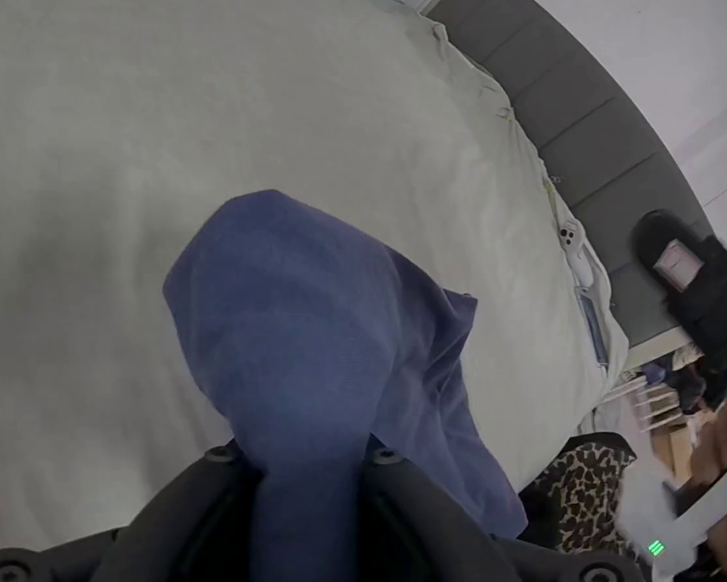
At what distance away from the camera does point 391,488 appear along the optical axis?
3.33 inches

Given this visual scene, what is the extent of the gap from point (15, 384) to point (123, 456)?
56 millimetres

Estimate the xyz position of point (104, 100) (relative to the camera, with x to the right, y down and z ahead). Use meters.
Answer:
(-0.158, -0.120, 0.170)

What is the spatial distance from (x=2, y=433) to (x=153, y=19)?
0.325 metres

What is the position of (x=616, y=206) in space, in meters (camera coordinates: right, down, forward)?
(0.550, -0.171, 0.669)

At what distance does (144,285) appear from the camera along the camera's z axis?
15.7cm

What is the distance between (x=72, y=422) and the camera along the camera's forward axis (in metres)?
0.112

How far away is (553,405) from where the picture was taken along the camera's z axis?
40.9 centimetres

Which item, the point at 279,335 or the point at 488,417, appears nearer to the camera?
the point at 279,335

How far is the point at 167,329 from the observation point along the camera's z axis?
158mm

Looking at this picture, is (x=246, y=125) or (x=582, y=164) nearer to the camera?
(x=246, y=125)

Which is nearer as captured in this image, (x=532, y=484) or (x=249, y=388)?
(x=249, y=388)

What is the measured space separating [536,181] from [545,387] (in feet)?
1.545

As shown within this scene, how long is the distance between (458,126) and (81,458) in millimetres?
609

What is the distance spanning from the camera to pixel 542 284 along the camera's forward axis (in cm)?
51.5

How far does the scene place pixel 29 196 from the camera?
4.92 inches

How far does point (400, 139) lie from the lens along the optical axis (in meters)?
0.400

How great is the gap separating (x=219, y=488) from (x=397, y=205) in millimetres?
297

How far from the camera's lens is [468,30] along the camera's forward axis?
878mm

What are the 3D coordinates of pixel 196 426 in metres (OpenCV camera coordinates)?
(-0.075, 0.064, 0.151)

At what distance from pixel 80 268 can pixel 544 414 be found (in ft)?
1.488

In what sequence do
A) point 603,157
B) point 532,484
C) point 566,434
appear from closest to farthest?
point 566,434 < point 532,484 < point 603,157

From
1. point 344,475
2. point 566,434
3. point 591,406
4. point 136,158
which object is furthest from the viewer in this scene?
point 591,406
